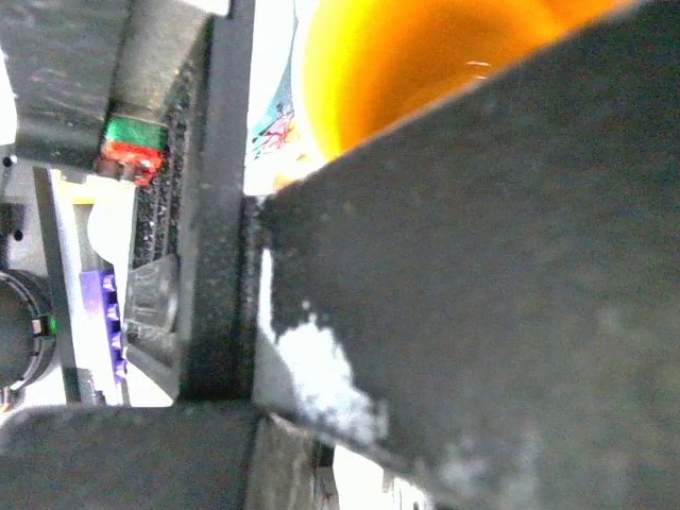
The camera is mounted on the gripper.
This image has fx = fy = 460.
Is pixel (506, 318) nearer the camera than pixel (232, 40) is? Yes
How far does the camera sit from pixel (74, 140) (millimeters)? 69 mm
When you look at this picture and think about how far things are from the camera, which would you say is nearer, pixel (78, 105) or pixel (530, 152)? Pixel (530, 152)
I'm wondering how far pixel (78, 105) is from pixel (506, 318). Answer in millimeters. 59 mm
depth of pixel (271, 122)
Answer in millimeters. 225 mm
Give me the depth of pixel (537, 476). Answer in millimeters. 24 mm
